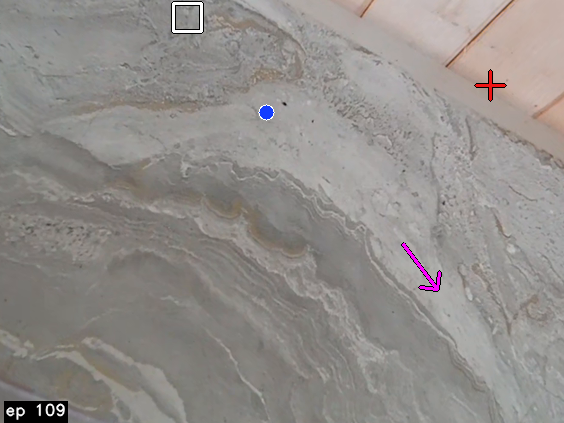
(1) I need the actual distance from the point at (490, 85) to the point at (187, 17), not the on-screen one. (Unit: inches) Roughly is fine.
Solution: 8
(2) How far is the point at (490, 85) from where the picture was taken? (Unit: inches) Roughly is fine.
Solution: 15
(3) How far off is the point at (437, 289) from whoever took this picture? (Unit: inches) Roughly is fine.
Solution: 11
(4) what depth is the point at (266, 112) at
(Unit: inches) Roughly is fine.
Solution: 11
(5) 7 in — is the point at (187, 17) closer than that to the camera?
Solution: Nope.
